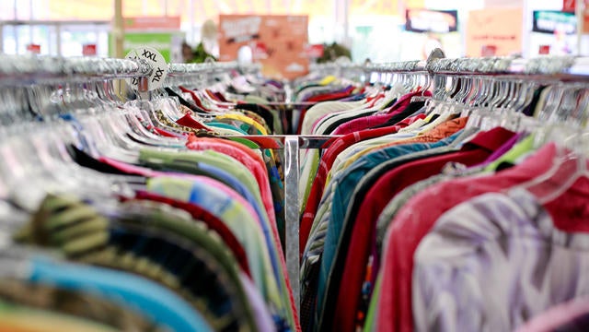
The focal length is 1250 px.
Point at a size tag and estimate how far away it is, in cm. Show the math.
Position in the image: (154, 64)
Edges: (146, 47), (152, 89)
Size in pixels = √((152 − 146)² + (89 − 47)²) = 42 px
Actual size ≈ 9.6 cm
Distance = focal length × actual size ÷ size in pixels = 1250 × 9.6 ÷ 42 = 285.7 cm
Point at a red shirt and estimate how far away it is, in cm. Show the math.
Position in the image: (327, 166)
Edges: (299, 247), (419, 114)
Size in pixels = √((419 − 299)² + (247 − 114)²) = 179 px
Actual size ≈ 35.7 cm
Distance = focal length × actual size ÷ size in pixels = 1250 × 35.7 ÷ 179 = 249.3 cm
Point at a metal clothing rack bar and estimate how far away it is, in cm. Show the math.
Position in the image: (291, 192)
Edges: (291, 135), (296, 308)
Size in pixels = √((296 − 291)² + (308 − 135)²) = 173 px
Actual size ≈ 34.5 cm
Distance = focal length × actual size ÷ size in pixels = 1250 × 34.5 ÷ 173 = 249.3 cm
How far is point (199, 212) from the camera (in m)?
1.836
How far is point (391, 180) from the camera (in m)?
2.060
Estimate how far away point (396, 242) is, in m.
1.828
